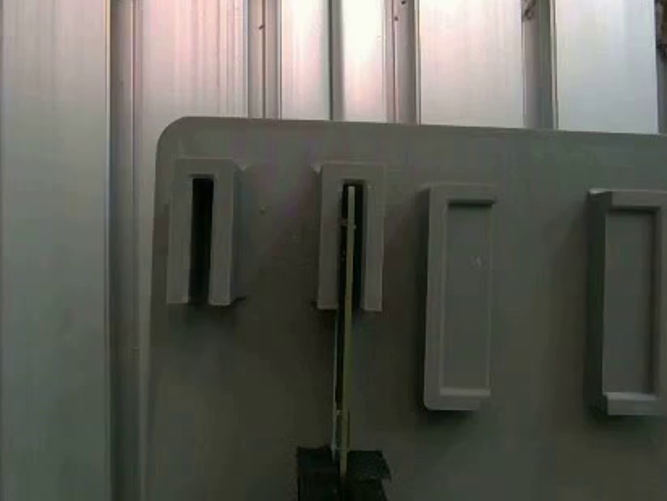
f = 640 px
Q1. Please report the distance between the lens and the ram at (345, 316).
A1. 15.4 centimetres

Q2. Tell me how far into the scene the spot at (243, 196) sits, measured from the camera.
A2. 17.2 centimetres

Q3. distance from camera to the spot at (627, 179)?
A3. 18.1 centimetres

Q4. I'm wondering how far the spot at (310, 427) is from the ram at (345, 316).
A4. 4.0 centimetres

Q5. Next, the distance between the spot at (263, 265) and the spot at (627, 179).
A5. 10.3 centimetres

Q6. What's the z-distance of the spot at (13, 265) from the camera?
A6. 17.7 centimetres

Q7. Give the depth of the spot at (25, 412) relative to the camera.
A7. 17.7 centimetres

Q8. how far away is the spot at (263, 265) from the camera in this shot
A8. 17.4 centimetres

